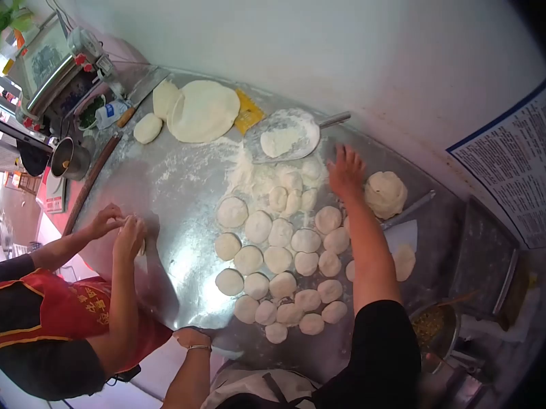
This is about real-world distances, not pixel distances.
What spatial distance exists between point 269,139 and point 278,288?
39.7 centimetres

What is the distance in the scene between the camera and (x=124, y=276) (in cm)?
36.5

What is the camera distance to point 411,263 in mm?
523

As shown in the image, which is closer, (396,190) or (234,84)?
(396,190)

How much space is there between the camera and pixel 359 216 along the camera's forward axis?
440 millimetres

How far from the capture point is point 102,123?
19.70 inches

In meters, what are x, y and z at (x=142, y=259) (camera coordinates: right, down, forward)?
(-0.378, 0.164, 0.519)

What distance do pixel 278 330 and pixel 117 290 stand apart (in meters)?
0.416

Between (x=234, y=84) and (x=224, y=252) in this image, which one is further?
(x=234, y=84)

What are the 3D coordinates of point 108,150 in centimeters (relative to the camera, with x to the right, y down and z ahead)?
(-55.0, -18.1, 53.3)

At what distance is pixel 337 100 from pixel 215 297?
0.651 meters

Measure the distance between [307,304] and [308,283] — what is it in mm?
59

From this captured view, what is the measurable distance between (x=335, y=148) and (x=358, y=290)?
1.303ft

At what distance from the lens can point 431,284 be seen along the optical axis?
0.535 m

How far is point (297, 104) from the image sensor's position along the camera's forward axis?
1.902ft

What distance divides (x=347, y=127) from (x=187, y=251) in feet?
1.949

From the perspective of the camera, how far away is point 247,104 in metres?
0.577

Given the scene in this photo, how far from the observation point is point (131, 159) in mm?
547

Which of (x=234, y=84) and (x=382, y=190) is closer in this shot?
(x=382, y=190)

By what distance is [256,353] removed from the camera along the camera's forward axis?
1.625 ft

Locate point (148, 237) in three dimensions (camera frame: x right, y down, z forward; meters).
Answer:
(-0.358, 0.099, 0.530)
